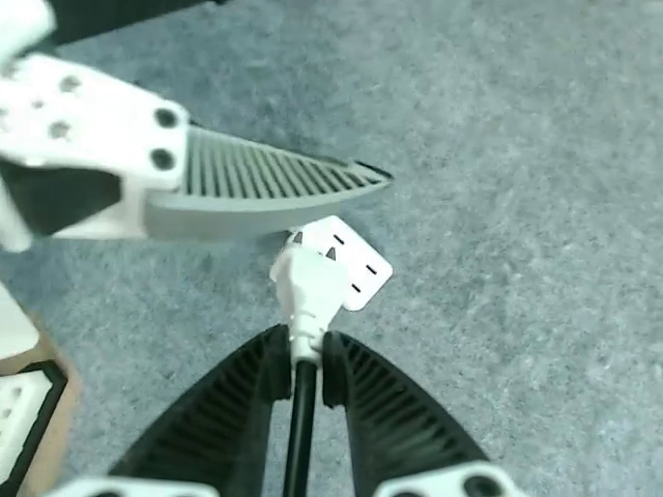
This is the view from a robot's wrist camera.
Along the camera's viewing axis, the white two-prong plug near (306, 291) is 133 millimeters out.
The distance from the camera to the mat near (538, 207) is 261 millimeters.
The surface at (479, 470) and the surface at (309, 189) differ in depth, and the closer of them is the surface at (479, 470).
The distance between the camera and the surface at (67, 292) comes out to 231 millimeters.
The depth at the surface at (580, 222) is 263 millimeters.
